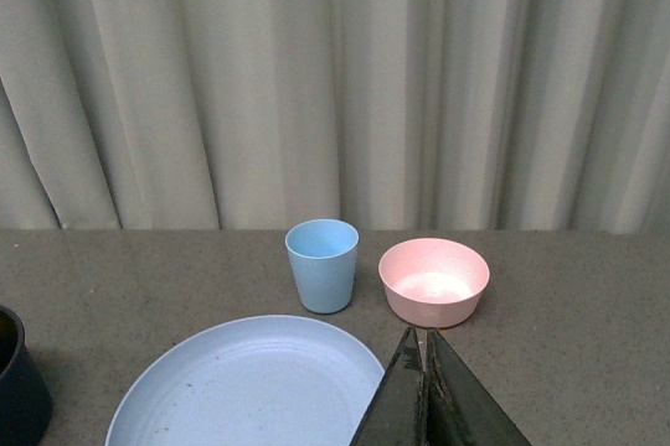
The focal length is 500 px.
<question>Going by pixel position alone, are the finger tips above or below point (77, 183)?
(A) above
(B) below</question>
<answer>(B) below</answer>
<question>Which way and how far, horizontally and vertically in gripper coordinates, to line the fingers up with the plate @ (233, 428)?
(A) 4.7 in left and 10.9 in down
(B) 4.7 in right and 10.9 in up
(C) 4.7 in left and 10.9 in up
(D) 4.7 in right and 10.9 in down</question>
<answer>(A) 4.7 in left and 10.9 in down</answer>
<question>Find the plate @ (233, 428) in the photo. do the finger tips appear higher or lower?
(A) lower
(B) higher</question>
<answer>(B) higher</answer>
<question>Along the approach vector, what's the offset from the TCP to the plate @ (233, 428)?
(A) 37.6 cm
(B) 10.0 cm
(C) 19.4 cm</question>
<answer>(C) 19.4 cm</answer>
